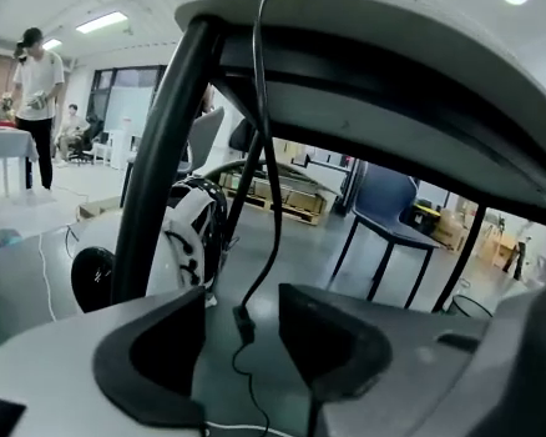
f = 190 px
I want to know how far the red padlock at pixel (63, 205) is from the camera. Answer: not in the image
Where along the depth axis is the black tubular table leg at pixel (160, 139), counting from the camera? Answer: 0.14 metres
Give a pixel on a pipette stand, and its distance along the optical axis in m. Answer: can't see any pipette stand
